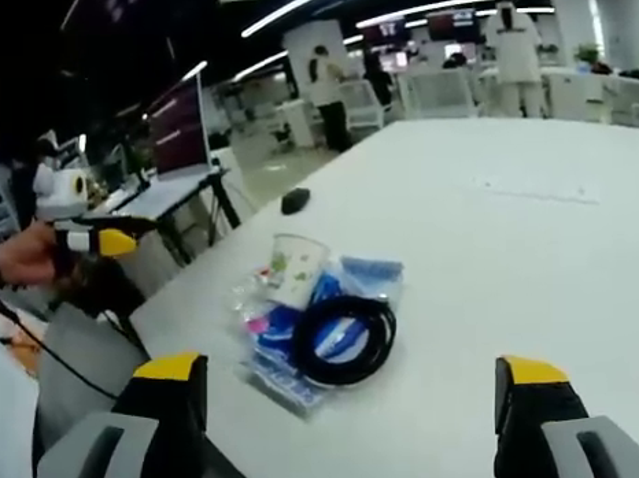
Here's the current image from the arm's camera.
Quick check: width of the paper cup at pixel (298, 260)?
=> 6.1 cm.
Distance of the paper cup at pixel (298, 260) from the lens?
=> 33.8 cm.
